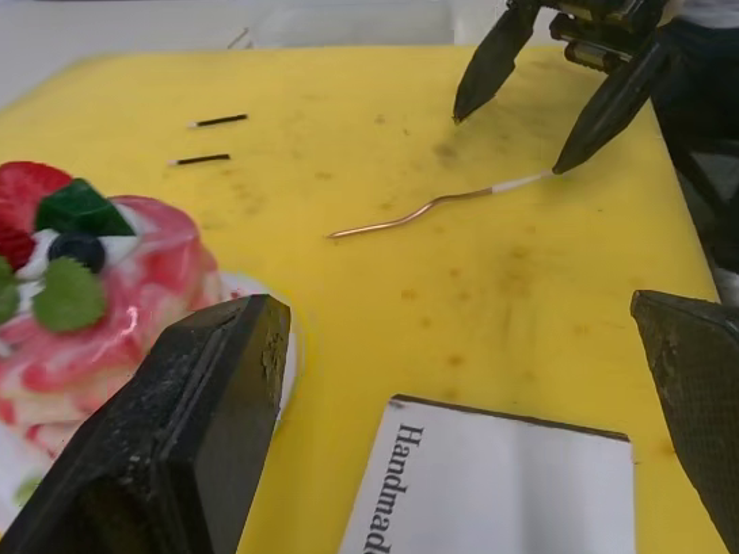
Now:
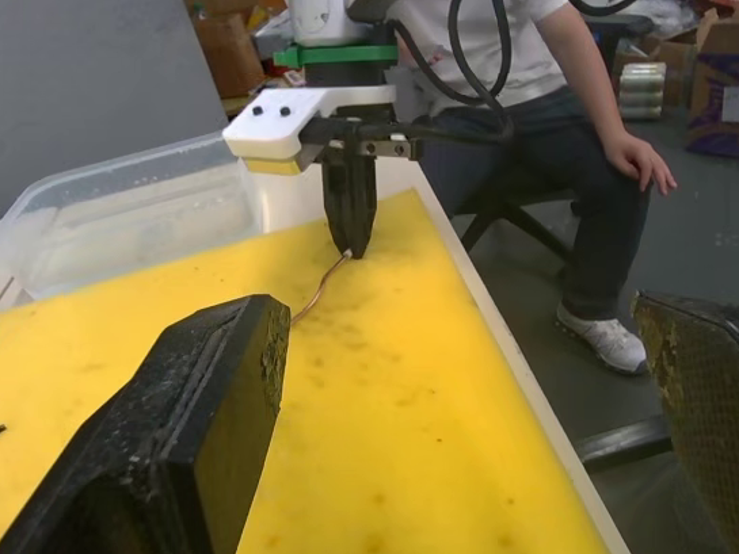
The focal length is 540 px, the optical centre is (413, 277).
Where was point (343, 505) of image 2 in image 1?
[491, 220]
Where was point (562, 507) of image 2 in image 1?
[679, 268]
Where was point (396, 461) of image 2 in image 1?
[543, 206]
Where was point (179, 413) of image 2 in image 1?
on the gripper
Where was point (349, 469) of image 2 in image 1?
[501, 201]
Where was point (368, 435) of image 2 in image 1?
[523, 185]
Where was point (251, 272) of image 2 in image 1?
[446, 64]
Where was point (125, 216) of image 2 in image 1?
[342, 5]
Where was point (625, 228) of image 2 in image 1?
out of view
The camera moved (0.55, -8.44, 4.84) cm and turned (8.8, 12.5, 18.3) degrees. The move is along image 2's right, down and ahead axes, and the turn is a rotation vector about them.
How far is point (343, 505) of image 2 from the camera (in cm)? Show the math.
Match in image 1: (491, 220)
Lens distortion: small
Corrected for the turn = (491, 220) rotated by (-8.8, -12.5, -18.3) degrees = (366, 299)
Shift in y = 299 − 505 = -206 px
Pixels from centre = 299 − 277 = 22 px
Depth = (focal length × move down − pixels from centre × move ahead) ÷ shift = (540 × (-8.44) − 22 × 4.84) ÷ (-206) = (-4557.6 − 106.48) ÷ (-206) = -4664.08 ÷ (-206) = 22.6 cm
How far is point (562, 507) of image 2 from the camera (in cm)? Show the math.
Match in image 1: (679, 268)
Lens distortion: small
Corrected for the turn = (679, 268) rotated by (-8.8, -12.5, -18.3) degrees = (544, 289)
Shift in y = 289 − 507 = -218 px
Pixels from centre = 289 − 277 = 12 px
Depth = (focal length × move down − pixels from centre × move ahead) ÷ shift = (540 × (-8.44) − 12 × 4.84) ÷ (-218) = (-4557.6 − 58.08) ÷ (-218) = -4615.68 ÷ (-218) = 21.2 cm
